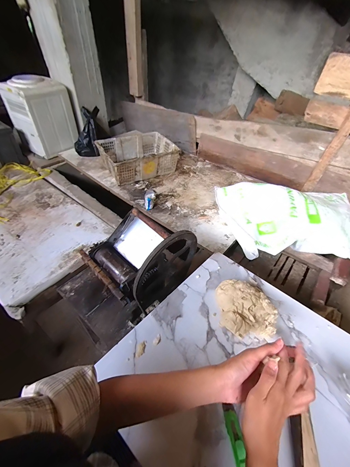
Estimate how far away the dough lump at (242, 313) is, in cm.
53.3
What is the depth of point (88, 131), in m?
1.445
